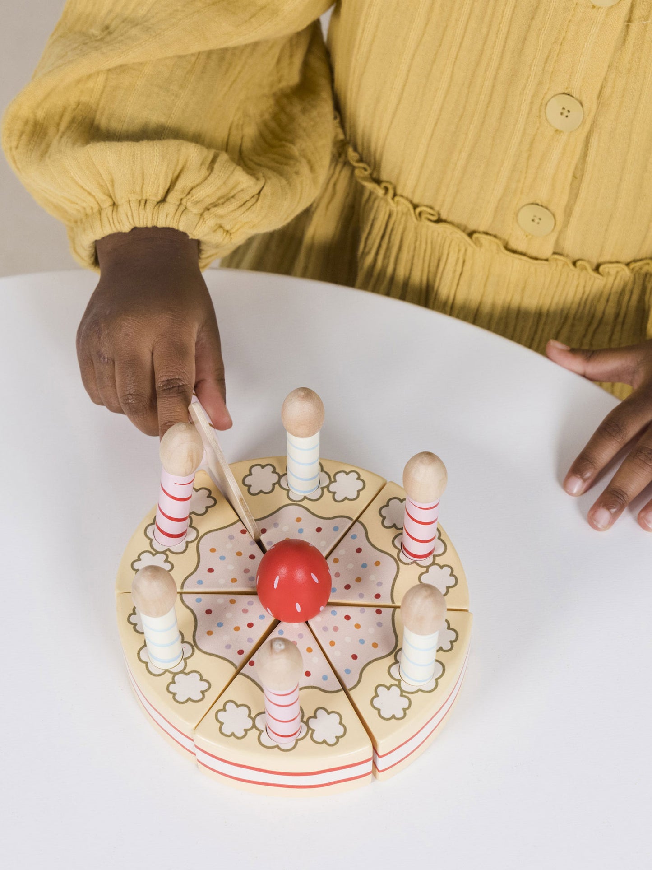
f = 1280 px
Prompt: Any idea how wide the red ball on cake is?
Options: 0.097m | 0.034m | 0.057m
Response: 0.034m

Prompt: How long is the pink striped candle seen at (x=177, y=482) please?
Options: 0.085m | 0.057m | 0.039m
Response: 0.057m

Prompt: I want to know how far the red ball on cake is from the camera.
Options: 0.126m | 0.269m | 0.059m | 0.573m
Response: 0.573m

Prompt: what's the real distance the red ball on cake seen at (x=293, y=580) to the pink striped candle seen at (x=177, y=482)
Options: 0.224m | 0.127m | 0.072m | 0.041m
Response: 0.072m

